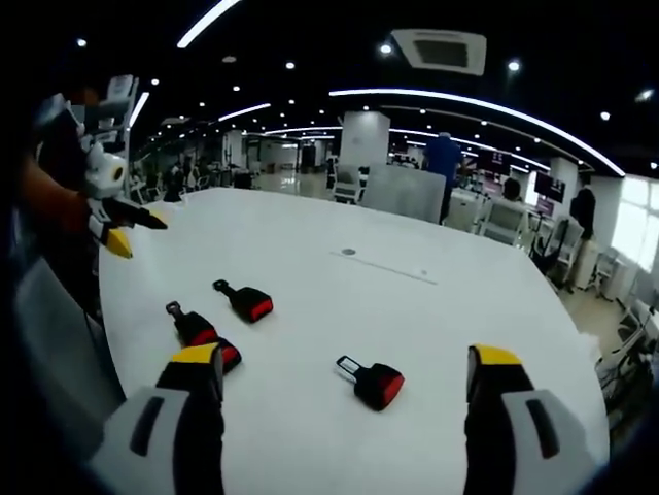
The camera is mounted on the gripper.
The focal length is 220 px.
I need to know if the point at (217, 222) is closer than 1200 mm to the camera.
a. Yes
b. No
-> a.
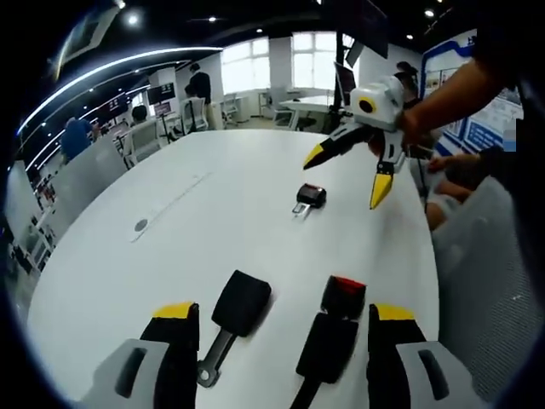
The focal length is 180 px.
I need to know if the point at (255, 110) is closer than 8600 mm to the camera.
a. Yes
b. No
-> a.
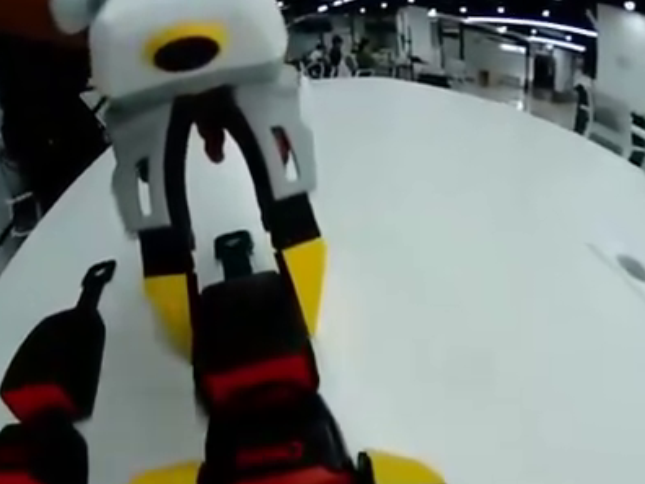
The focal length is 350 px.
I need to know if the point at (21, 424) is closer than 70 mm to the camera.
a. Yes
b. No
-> b.
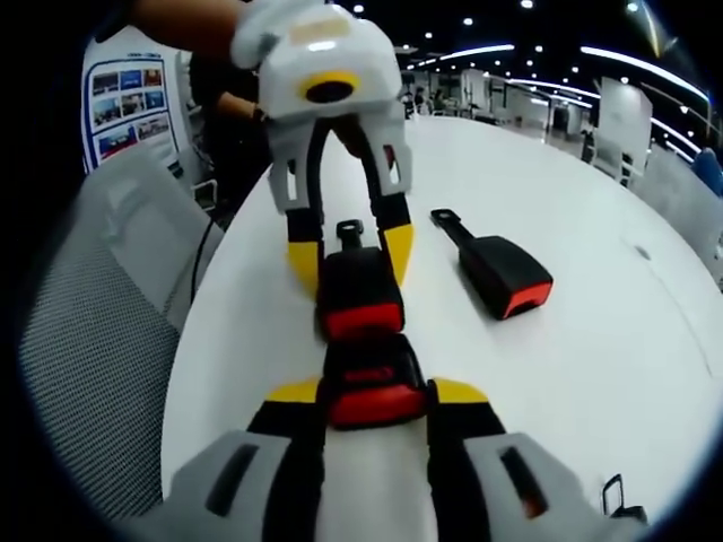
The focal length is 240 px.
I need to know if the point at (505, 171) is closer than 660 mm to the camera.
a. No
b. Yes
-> b.
